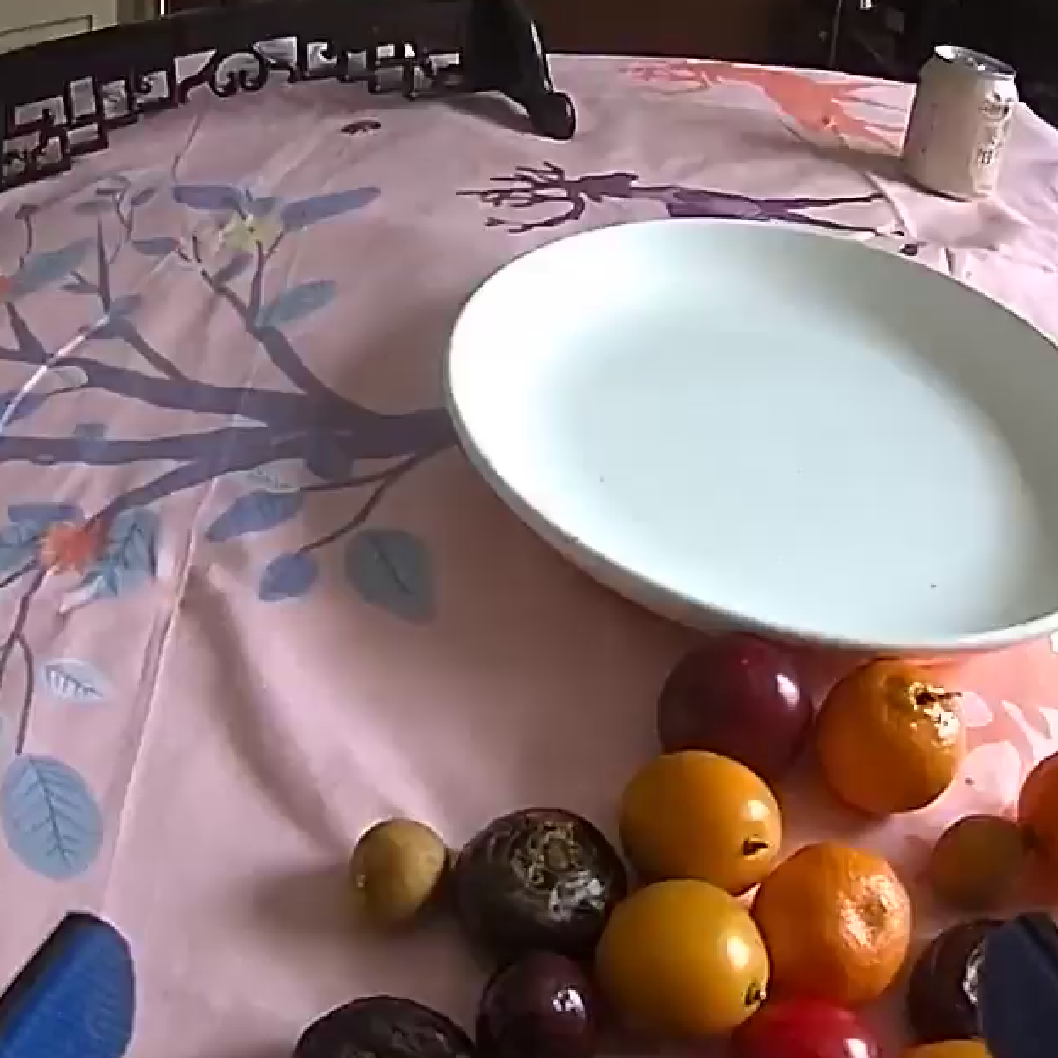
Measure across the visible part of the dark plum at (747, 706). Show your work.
Actual size ≈ 3.8 cm
Edge pixels: (665, 681), (809, 725)
Size in the image = √((809 - 665)² + (725 - 681)²) = 151 px
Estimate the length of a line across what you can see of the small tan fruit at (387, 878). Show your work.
Actual size ≈ 2.4 cm
Edge pixels: (361, 905), (434, 832)
Size in the image = √((434 - 361)² + (905 - 832)²) = 103 px
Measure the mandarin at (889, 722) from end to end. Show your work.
Actual size ≈ 4.0 cm
Edge pixels: (889, 660), (889, 816)
Size in the image = 816 - 660 = 156 px
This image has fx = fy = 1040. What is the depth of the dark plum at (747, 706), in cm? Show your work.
Depth = focal length · actual size / size in the image = 1040 · 3.8 / 151 = 26.2 cm
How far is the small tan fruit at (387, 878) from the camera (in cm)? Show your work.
Depth = focal length · actual size / size in the image = 1040 · 2.4 / 103 = 24.2 cm
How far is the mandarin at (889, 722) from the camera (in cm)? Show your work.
Depth = focal length · actual size / size in the image = 1040 · 4.0 / 156 = 26.7 cm
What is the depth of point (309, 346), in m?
0.406
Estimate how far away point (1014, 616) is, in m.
0.305
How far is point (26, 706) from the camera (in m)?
0.271
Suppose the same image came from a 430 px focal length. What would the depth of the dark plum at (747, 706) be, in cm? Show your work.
Depth = focal length · actual size / size in the image = 430 · 3.8 / 151 = 10.8 cm
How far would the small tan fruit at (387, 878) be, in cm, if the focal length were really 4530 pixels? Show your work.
Depth = focal length · actual size / size in the image = 4530 · 2.4 / 103 = 105.6 cm
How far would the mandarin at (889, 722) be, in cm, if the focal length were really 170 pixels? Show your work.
Depth = focal length · actual size / size in the image = 170 · 4.0 / 156 = 4.4 cm
